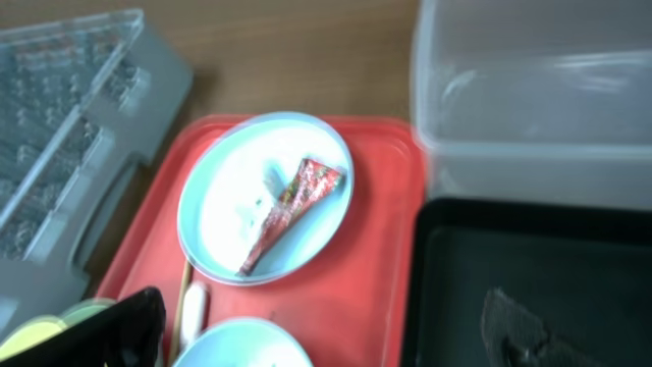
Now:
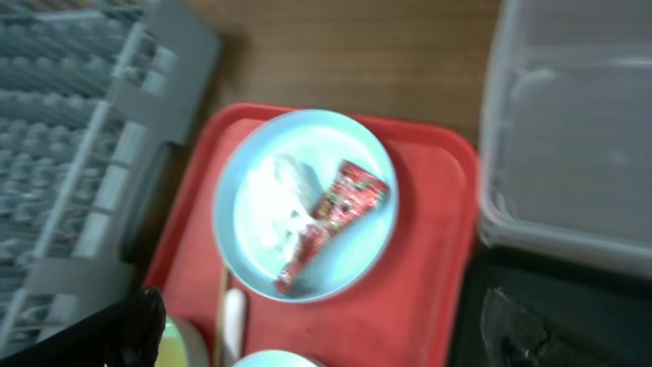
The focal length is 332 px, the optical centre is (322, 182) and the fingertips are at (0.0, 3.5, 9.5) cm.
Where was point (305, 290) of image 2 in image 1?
[266, 272]
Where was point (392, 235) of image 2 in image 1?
[349, 214]
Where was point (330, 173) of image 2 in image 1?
[294, 168]
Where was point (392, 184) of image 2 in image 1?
[349, 170]
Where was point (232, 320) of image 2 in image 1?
[192, 315]
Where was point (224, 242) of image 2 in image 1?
[188, 238]
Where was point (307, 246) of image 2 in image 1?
[270, 229]
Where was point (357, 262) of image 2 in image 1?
[316, 242]
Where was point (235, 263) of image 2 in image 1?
[198, 255]
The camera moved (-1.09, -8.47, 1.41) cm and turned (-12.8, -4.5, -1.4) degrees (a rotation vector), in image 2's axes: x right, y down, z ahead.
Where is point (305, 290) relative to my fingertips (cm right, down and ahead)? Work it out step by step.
Match in image 1: (266, 272)
Lens distortion: small
Corrected for the turn = (266, 272) rotated by (12.8, 4.5, 1.4) degrees = (293, 194)
Shift in y = 194 - 290 = -96 px
Pixels from centre = 194 - 182 = 12 px
Depth = (focal length × move down - pixels from centre × move ahead) / shift = (332 × (-8.47) - 12 × 1.41) / (-96) = (-2812.04 - 16.92) / (-96) = -2828.96 / (-96) = 29.5 cm
Right of the camera = (x - centre x) × depth / focal length = (305 - 322) × 29.5 / 332 = -1.5 cm
Down from the camera = (y - centre y) × depth / focal length = (290 - 182) × 29.5 / 332 = 9.6 cm
Offset = (right, down, depth) - fingertips = (-1.5, 9.6, 29.5) - (0.0, 3.5, 9.5) = (-1.5, 6.1, 20.0) cm
Between the fingers? no
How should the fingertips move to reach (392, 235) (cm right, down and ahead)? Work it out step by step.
Match in image 1: (349, 214)
Lens distortion: small
Corrected for the turn = (349, 214) rotated by (12.8, 4.5, 1.4) degrees = (376, 140)
Shift in y = 140 - 235 = -95 px
Pixels from centre = 140 - 182 = -42 px
Depth = (focal length × move down - pixels from centre × move ahead) / shift = (332 × (-8.47) - (-42) × 1.41) / (-95) = (-2812.04 - (-59.22)) / (-95) = -2752.82 / (-95) = 29.0 cm
Right of the camera = (x - centre x) × depth / focal length = (392 - 322) × 29.0 / 332 = 6.1 cm
Down from the camera = (y - centre y) × depth / focal length = (235 - 182) × 29.0 / 332 = 4.6 cm
Offset = (right, down, depth) - fingertips = (6.1, 4.6, 29.0) - (0.0, 3.5, 9.5) = (6.1, 1.1, 19.5) cm
Between the fingers? no
